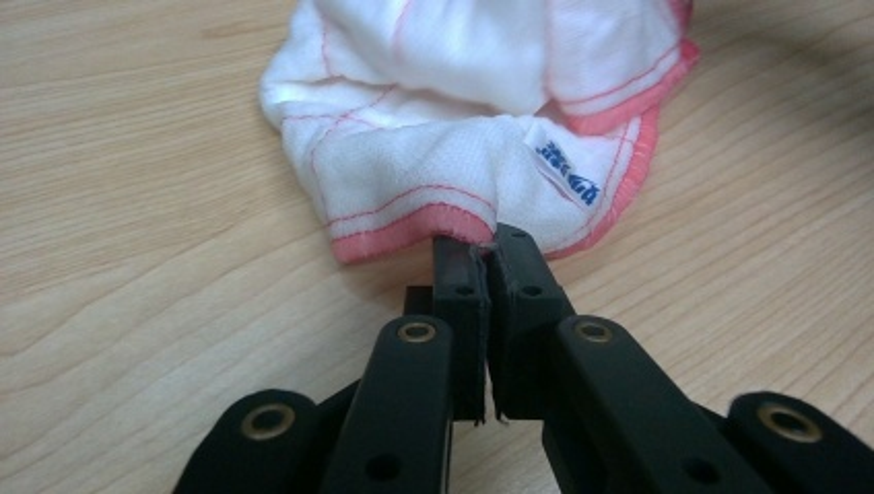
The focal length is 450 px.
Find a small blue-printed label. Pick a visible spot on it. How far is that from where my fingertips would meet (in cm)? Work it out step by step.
Where the fingertips would meet: pixel (475, 277), depth ≈ 11.4 cm
Small blue-printed label: pixel (580, 188), depth ≈ 12.1 cm
Ahead = object depth - fingertip depth = 12.1 - 11.4 = 0.7 cm
Right of the fingertips ≈ 2.9 cm
Down from the fingertips ≈ -2.3 cm
Distance = sqrt(ahead^2 + right^2 + down^2) = sqrt(0.7^2 + 2.9^2 + (-2.3)^2) = 3.8 cm
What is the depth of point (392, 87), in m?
0.153
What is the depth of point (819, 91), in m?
0.188
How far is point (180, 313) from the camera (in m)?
0.120
